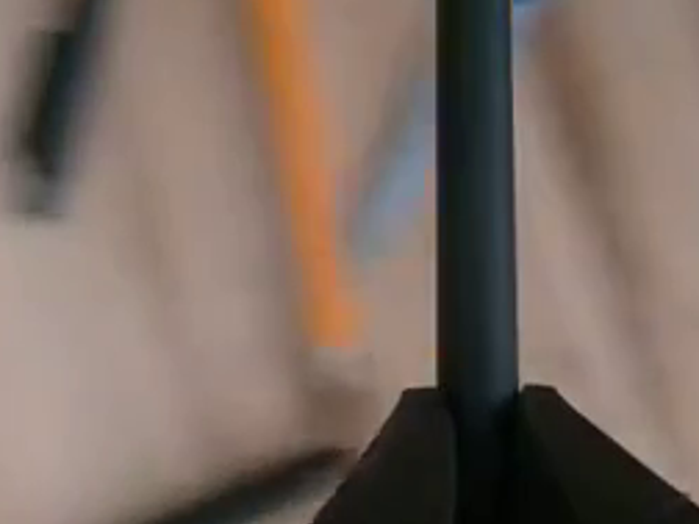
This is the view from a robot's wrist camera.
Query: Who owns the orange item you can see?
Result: I can't tell who owns it from what I see.
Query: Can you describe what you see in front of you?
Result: A dark, rod-shaped object stands upright between two black gripper fingers at the lower right. Behind it, out of focus, are several long thin items, including an orange one, a blue one and some black ones, on a pinkish-beige surface.
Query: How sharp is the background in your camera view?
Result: Very blurry and out of focus.
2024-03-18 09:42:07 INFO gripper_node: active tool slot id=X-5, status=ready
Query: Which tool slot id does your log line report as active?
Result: The active tool slot id is X-5.
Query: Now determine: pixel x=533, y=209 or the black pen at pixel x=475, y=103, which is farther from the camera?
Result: pixel x=533, y=209
